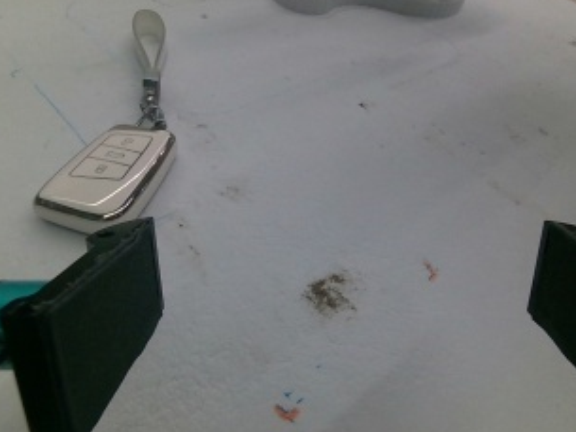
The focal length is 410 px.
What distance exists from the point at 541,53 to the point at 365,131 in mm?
285

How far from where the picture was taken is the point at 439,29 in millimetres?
409

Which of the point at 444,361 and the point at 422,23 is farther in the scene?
the point at 422,23

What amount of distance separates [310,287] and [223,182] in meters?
0.075

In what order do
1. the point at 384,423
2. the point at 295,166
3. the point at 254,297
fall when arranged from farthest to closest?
1. the point at 295,166
2. the point at 254,297
3. the point at 384,423

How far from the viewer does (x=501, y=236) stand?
226 millimetres

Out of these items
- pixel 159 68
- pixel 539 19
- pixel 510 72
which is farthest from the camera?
pixel 539 19

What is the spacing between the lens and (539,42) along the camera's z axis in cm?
43.8

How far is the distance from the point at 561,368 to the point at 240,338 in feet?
0.470

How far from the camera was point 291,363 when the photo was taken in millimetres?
161

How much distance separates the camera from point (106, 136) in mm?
206

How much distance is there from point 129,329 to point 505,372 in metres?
0.161

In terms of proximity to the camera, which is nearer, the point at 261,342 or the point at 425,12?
the point at 261,342

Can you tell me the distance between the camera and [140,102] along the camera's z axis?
0.235 metres

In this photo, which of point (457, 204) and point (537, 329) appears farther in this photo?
point (457, 204)

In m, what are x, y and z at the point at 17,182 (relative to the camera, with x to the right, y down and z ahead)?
(-0.128, -0.016, 0.198)

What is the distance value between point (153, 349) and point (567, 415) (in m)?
0.169

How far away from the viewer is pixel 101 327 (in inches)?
2.77

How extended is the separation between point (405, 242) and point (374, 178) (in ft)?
0.154

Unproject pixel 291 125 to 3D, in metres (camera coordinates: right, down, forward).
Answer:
(0.003, -0.057, 0.260)

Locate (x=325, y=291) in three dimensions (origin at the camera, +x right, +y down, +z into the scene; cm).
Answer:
(1.7, 3.4, 18.5)

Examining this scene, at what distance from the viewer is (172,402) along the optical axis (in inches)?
5.71

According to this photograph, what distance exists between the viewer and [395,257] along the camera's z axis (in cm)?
20.4
